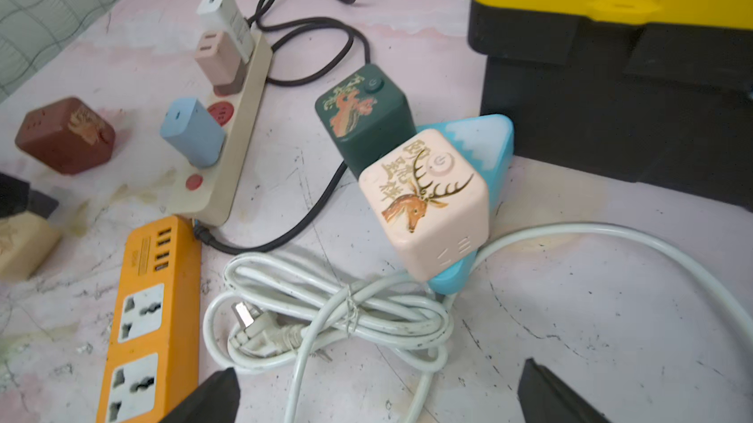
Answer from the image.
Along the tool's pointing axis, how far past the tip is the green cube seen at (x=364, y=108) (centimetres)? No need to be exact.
15 cm.
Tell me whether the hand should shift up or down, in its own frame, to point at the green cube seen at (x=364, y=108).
Up.
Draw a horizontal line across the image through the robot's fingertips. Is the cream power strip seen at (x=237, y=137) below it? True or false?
False.
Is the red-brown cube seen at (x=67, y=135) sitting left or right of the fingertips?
Left.
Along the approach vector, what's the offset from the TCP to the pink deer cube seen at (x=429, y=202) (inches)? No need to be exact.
3 in.
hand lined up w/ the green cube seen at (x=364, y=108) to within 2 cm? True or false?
False.
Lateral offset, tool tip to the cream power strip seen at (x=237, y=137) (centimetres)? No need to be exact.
15 cm left.
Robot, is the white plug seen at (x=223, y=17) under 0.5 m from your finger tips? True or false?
True.
